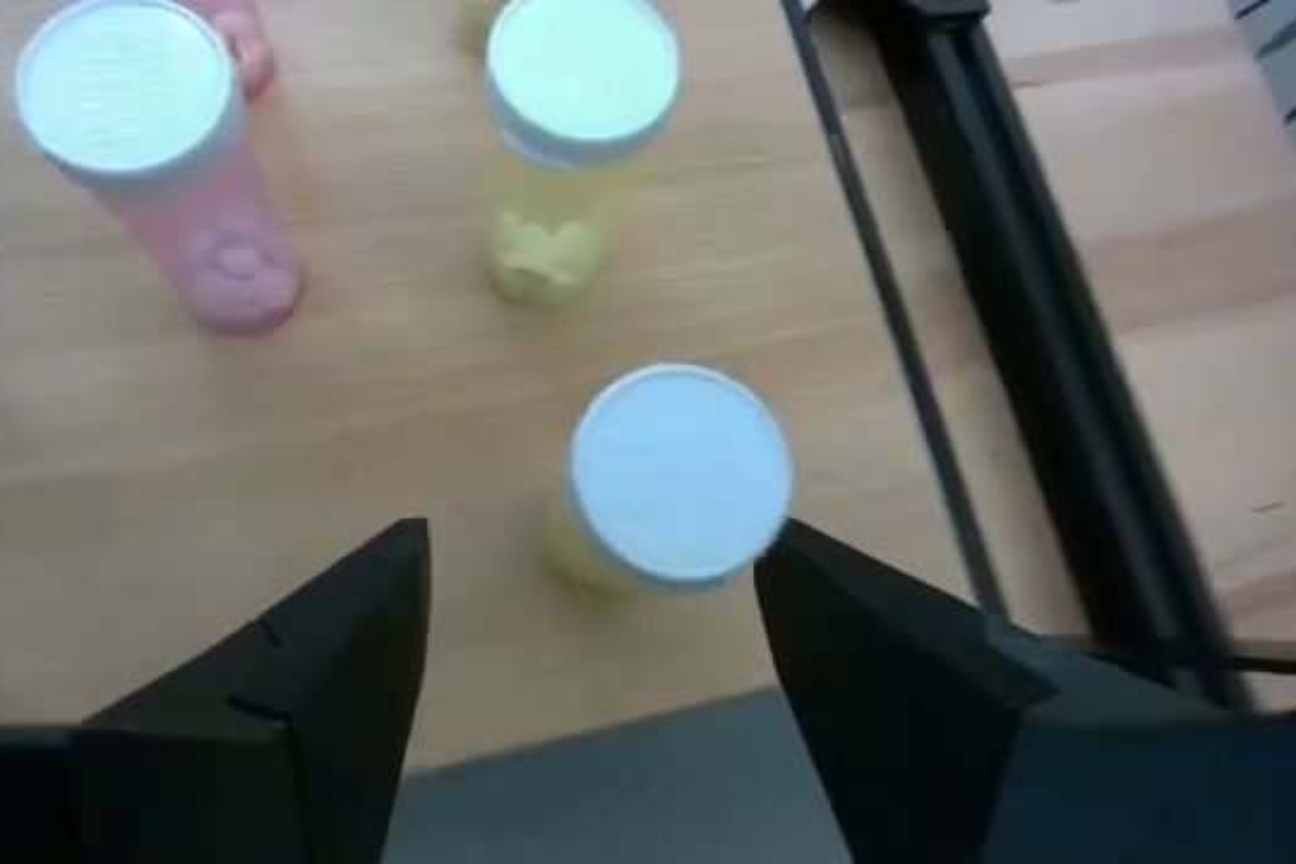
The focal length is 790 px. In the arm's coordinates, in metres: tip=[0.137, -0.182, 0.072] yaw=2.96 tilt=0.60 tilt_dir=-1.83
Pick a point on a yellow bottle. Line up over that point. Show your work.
Yellow bottle: at (668, 481)
Going straight down, the gripper lands at: (609, 560)
Offset right in the picture ≈ 0.004 m
Offset up in the picture ≈ 0.008 m
Picture right, in the arm's axes = (cos(yaw), sin(yaw)) = (cos(2.96), sin(2.96)) = (-0.984, 0.181)
Picture up, in the arm's axes = (-sin(yaw), cos(yaw)) = (-0.181, -0.984)
Move = offset right * picture right + offset up * picture up = 0.004 * (-0.984, 0.181) + 0.008 * (-0.181, -0.984) = (-0.005, -0.007) m
Goal = tip + move = (0.137, -0.182) + (-0.005, -0.007) = (0.132, -0.189) m
Length of the move = sqrt((-0.005)^2 + (-0.007)^2) = 0.009 m
Lined up before moving (within 0.02 m)? 0.009 < 0.02, so yes
